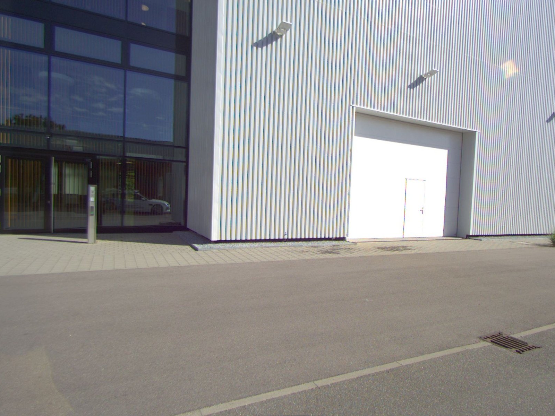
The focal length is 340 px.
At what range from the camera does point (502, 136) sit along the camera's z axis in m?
14.8

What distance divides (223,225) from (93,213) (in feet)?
16.4

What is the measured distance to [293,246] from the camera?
9612 mm

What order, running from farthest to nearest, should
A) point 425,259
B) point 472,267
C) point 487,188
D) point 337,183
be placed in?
point 487,188, point 337,183, point 425,259, point 472,267

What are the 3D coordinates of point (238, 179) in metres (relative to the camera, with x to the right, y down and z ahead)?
(-1.10, -0.78, 9.72)

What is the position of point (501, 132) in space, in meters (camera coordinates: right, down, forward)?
(10.10, -3.25, 14.80)

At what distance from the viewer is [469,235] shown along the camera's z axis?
14022 mm

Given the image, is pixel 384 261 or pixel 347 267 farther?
pixel 384 261

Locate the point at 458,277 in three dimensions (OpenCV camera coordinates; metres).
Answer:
(3.77, 1.39, 6.91)

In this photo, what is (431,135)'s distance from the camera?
1383cm

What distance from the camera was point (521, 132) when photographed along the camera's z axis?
1545 centimetres

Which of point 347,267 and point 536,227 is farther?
point 536,227

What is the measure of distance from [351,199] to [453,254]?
157 inches

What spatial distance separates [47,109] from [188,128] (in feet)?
13.7

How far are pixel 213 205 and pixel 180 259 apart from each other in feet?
7.67

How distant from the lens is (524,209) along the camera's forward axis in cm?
1589

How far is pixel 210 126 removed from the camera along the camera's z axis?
9.47 meters

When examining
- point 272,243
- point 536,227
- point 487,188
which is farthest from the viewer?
point 536,227

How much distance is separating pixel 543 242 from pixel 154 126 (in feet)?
51.2

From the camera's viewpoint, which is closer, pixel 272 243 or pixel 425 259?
pixel 425 259

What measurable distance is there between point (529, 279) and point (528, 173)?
11539 mm

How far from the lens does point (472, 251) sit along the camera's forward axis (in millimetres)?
10140

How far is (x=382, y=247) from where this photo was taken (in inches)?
396
